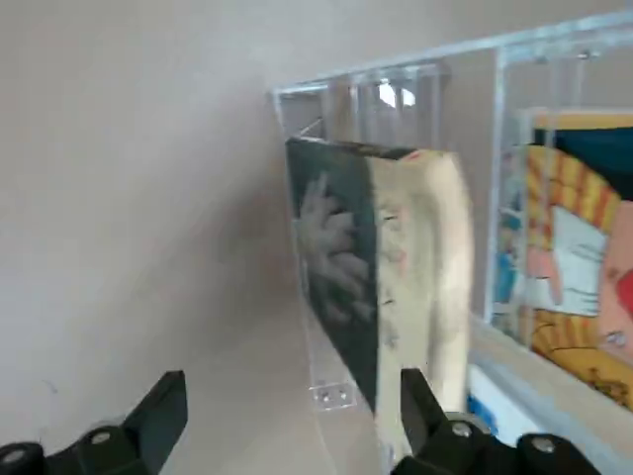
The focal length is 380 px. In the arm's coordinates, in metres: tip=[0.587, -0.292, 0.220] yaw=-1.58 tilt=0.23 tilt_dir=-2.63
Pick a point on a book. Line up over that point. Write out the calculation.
Book: pixel (372, 288)
Going straight down, the gripper lands at: (282, 227)
Gap right in the image: about 0.046 m
Gap up in the image: about 0.007 m, ignoring height (the point only appears below the landing spot because of the viewpoint)
Image right, in the arm's axes = (cos(yaw), sin(yaw)) = (cos(-1.58), sin(-1.58)) = (-0.009, -1.000)
Image up, in the arm's axes = (-sin(yaw), cos(yaw)) = (1.000, -0.009)
Move = gap right * image right + gap up * image up = 0.046 * (-0.009, -1.000) + 0.007 * (1.000, -0.009) = (0.007, -0.046) m
Goal = tip + move = (0.587, -0.292) + (0.007, -0.046) = (0.594, -0.338) m
Distance to move = sqrt(0.007^2 + (-0.046)^2) = 0.047 m
Lined up before moving (within 0.02 m)? 0.047 >= 0.02, so no
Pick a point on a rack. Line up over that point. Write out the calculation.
Rack: pixel (397, 83)
Going straight down, the gripper lands at: (282, 227)
Gap right in the image: about 0.103 m
Gap up in the image: about 0.125 m
Image right, in the arm's axes = (cos(yaw), sin(yaw)) = (cos(-1.58), sin(-1.58)) = (-0.009, -1.000)
Image up, in the arm's axes = (-sin(yaw), cos(yaw)) = (1.000, -0.009)
Move = gap right * image right + gap up * image up = 0.103 * (-0.009, -1.000) + 0.125 * (1.000, -0.009) = (0.124, -0.104) m
Goal = tip + move = (0.587, -0.292) + (0.124, -0.104) = (0.711, -0.396) m
Distance to move = sqrt(0.124^2 + (-0.104)^2) = 0.162 m
Lined up before moving (within 0.02 m)? 0.162 >= 0.02, so no
